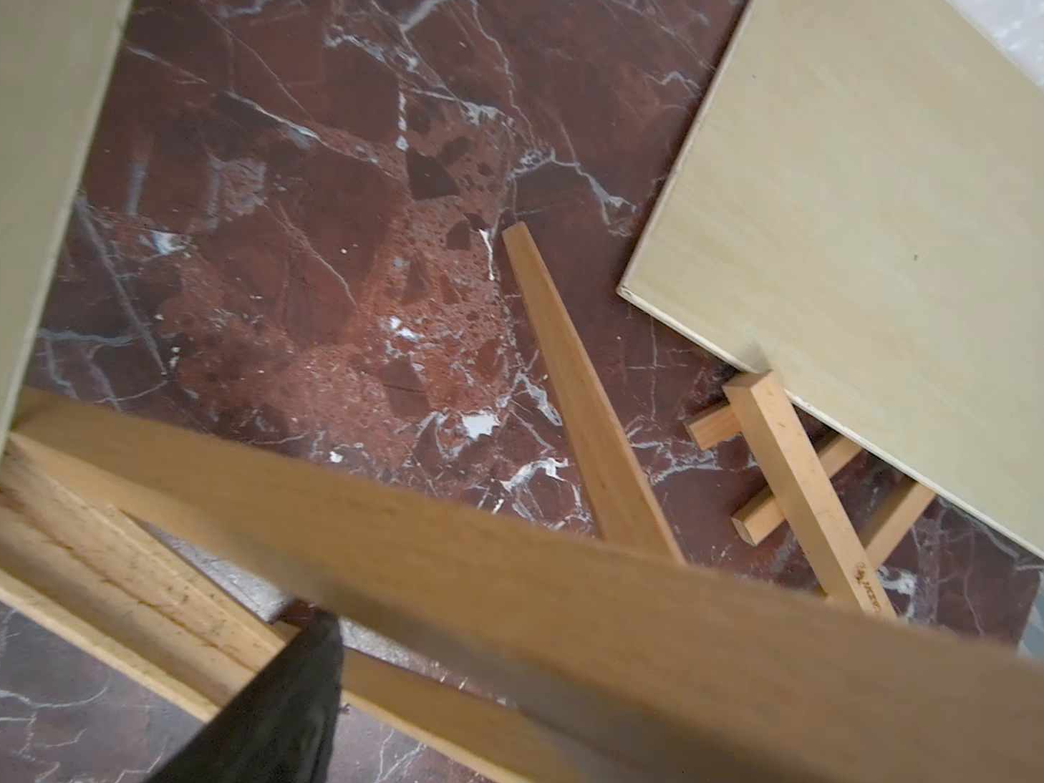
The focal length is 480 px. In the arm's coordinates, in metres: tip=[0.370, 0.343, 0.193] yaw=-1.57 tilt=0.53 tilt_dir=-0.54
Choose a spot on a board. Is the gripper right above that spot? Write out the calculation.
Board: pixel (901, 242)
Spot straight below the gripper: (443, 449)
Offset right in the image ≈ 0.313 m
Offset up in the image ≈ 0.124 m
Image right, in the arm's axes = (cos(yaw), sin(yaw)) = (cos(-1.57), sin(-1.57)) = (0.001, -1.000)
Image up, in the arm's axes = (-sin(yaw), cos(yaw)) = (1.000, 0.001)
Move = offset right × image right + offset up × image up = 0.313 × (0.001, -1.000) + 0.124 × (1.000, 0.001) = (0.124, -0.313) m
Target = tip + move = (0.370, 0.343) + (0.124, -0.313) = (0.494, 0.030) m
Length of the move = √(0.124² + (-0.313)²) = 0.337 m
Lined up (within 0.02 m)? 0.337 ≥ 0.02, so no
